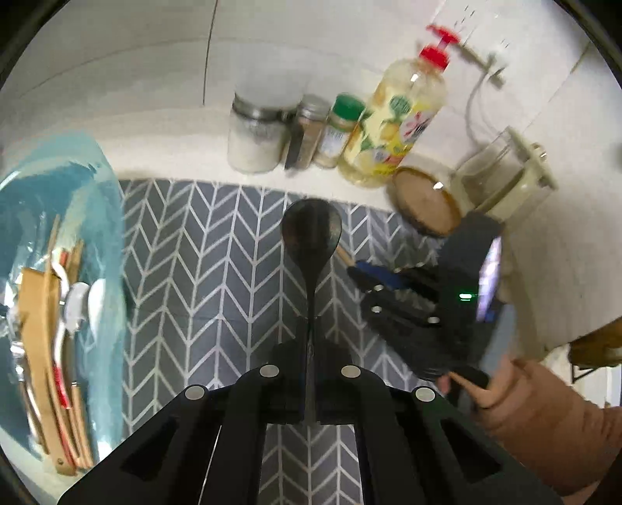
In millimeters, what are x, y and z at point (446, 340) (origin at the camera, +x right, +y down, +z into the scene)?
(95, 54, 142)

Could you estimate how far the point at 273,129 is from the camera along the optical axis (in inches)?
9.26

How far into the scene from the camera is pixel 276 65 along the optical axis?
232 mm

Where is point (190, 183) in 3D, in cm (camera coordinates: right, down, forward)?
(-14.1, -9.4, 24.5)

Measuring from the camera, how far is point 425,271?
22.8 cm

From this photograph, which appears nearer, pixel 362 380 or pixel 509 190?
pixel 362 380

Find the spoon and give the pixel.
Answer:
(311, 233)

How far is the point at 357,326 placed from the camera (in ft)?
0.774

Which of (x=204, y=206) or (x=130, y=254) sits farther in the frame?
(x=204, y=206)

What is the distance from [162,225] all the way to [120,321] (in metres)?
0.110

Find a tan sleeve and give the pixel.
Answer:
[559, 423]

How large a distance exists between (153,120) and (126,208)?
165 mm

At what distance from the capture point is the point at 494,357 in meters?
0.124

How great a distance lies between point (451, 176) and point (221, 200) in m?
0.423

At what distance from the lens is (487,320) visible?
0.126 metres

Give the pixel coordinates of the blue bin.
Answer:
(97, 187)

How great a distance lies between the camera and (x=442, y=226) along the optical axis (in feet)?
1.099

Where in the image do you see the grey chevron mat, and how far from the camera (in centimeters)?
(202,280), 20.9 centimeters

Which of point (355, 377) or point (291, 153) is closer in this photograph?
point (355, 377)

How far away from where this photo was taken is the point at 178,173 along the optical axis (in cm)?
25.8

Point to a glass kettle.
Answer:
(502, 174)

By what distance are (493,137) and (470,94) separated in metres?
0.125
